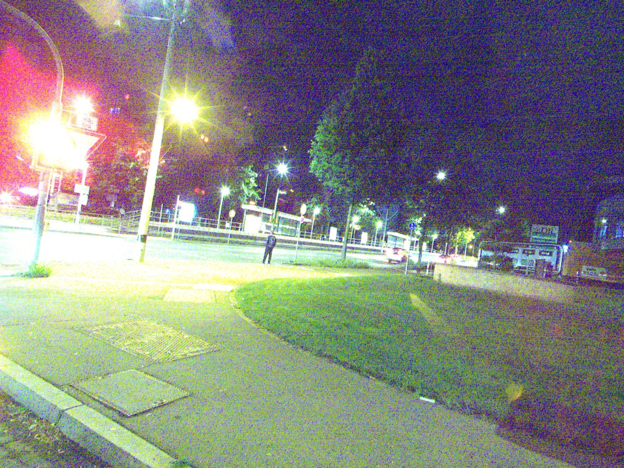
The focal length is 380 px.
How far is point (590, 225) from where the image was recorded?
54442mm

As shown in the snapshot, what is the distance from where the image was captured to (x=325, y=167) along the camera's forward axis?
994 inches

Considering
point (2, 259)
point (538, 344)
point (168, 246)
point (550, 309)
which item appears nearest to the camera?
point (538, 344)

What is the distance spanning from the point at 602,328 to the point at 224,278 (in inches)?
359

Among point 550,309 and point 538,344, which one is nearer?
point 538,344

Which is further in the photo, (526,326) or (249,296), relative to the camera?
(249,296)

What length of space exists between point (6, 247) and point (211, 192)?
4500cm

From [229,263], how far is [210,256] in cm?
305

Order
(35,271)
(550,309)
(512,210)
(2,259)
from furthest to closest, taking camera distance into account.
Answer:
(512,210), (2,259), (35,271), (550,309)

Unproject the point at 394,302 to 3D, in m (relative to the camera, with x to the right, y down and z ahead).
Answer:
(1.46, 1.16, 6.66)

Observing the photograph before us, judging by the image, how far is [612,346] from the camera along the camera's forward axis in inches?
194

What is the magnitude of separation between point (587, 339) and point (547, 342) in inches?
27.4

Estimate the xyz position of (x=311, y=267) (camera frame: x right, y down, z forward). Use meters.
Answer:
(0.01, 1.72, 20.52)

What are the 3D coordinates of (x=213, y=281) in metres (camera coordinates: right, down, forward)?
(-2.64, 1.22, 10.50)

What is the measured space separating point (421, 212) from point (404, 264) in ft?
20.7

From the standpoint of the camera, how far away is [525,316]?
585cm

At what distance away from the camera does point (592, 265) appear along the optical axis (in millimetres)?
52963

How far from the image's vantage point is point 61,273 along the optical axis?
9504mm

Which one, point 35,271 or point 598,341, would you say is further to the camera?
point 35,271

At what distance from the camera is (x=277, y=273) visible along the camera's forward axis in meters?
14.6

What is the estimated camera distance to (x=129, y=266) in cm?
1232

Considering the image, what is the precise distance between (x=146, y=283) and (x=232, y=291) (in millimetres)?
2016

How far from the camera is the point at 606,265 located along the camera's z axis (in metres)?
52.1
